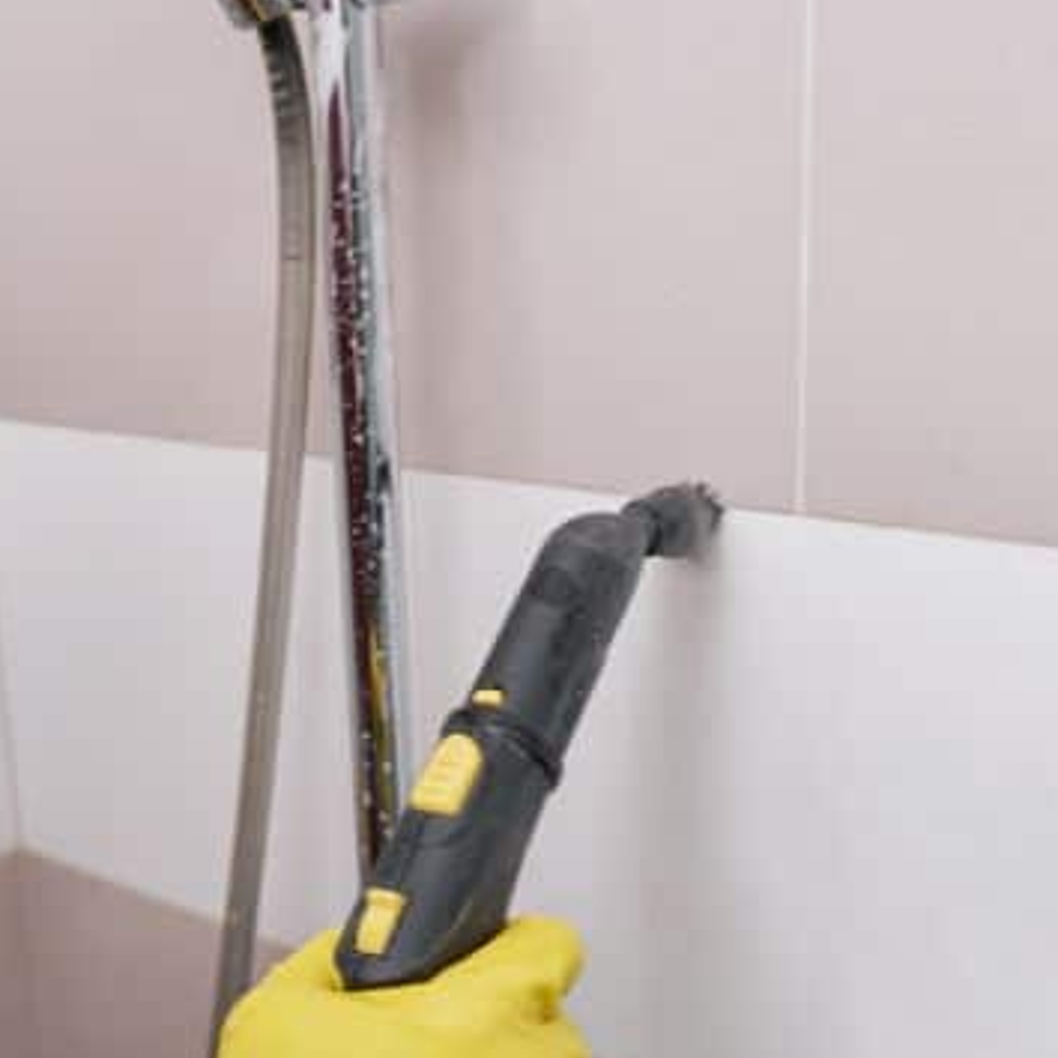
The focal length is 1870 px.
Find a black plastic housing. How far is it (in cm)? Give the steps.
Location: (515, 736)
Edge pixels: (372, 987), (682, 485)
Size in the image = √((682 - 372)² + (987 - 485)²) = 590 px
True size ≈ 18.7 cm
Distance from the camera = focal length · true size / size in the image = 1870 · 18.7 / 590 = 59.3 cm
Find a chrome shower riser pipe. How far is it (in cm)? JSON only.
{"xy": [363, 387], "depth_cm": 66.3}
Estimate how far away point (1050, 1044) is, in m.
0.632
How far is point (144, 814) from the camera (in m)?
0.878
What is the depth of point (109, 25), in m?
0.775
